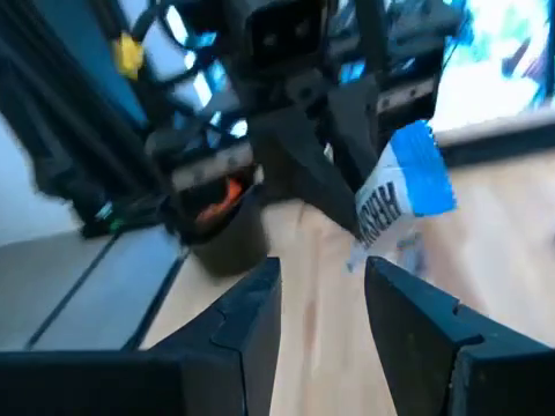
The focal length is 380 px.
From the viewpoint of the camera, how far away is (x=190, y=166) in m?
0.213

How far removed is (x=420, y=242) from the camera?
0.475 metres

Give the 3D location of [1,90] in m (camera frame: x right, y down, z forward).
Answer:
(-0.479, -0.204, 0.668)

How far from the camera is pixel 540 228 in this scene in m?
0.428

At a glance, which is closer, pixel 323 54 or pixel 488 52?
pixel 323 54

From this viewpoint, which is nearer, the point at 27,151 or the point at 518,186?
the point at 518,186

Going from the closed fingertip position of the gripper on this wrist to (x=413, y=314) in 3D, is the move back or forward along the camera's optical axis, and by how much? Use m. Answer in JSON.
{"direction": "back", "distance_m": 0.037}

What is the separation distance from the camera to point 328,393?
0.345 meters

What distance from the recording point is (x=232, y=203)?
1.583ft

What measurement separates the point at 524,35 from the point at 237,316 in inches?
151.24

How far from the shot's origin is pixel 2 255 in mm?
3073

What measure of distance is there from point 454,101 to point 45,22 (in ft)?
9.949

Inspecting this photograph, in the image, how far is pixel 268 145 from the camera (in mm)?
200

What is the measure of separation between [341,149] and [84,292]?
2.404 metres

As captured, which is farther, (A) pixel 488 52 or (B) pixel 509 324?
(A) pixel 488 52

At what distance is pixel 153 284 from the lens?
23.03 inches

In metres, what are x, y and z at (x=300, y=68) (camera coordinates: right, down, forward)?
(0.013, -0.080, 0.216)

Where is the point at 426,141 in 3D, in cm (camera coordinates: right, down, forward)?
(4.7, -2.1, 11.7)

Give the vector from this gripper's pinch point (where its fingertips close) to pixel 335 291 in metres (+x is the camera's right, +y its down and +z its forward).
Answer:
(0.055, 0.082, 0.341)

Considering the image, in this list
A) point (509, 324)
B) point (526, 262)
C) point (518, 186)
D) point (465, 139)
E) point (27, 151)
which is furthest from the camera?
point (27, 151)

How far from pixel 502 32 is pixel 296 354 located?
3.694m

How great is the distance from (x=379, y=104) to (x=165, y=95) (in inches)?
17.77

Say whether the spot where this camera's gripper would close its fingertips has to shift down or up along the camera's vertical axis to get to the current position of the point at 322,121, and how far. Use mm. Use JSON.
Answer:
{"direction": "up", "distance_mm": 69}

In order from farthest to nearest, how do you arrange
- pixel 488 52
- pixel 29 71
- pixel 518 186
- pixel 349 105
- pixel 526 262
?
pixel 488 52, pixel 29 71, pixel 518 186, pixel 526 262, pixel 349 105

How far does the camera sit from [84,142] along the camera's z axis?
108.29 inches

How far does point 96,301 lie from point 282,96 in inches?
88.40

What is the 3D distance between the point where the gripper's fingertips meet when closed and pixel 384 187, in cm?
4.3
